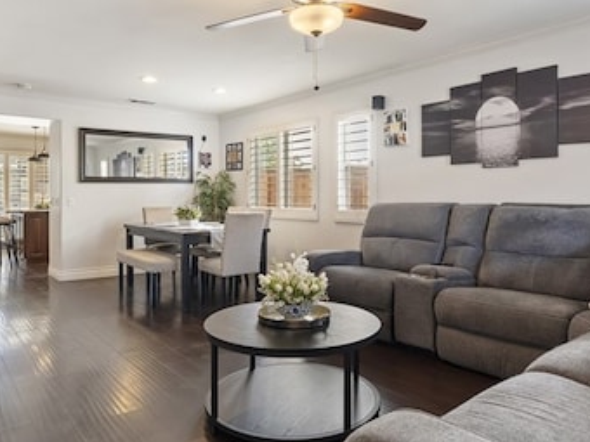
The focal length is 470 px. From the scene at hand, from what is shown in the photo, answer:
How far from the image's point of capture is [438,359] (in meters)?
3.17

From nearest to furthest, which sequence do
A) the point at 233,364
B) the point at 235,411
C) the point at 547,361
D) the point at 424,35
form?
the point at 547,361 → the point at 235,411 → the point at 233,364 → the point at 424,35

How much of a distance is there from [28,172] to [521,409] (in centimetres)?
1066

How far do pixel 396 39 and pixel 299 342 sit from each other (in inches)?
107

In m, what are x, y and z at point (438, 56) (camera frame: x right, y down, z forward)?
(1.32, -1.53, 4.18)

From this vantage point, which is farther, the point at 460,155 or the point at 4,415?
the point at 460,155

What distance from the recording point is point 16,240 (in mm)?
8560

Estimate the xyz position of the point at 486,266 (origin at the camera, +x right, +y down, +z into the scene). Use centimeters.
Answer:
(138, 31, 338)

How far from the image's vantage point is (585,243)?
2.96 metres

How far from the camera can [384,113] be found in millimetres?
4806

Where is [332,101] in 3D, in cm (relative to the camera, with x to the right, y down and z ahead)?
(44, -142, 536)

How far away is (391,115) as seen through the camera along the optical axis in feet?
15.5

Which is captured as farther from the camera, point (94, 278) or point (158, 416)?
point (94, 278)

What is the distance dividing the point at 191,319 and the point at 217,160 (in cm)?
359

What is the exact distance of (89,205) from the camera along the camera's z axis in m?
6.19

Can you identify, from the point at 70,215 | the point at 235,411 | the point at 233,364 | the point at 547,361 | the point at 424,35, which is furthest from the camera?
the point at 70,215

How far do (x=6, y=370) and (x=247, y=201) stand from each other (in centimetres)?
410

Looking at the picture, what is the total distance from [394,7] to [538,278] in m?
2.03

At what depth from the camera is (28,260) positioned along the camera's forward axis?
767cm

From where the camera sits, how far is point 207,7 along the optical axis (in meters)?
3.02

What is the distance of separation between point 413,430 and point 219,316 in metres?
1.70

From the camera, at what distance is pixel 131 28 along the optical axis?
3.42 m

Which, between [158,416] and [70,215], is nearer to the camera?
[158,416]
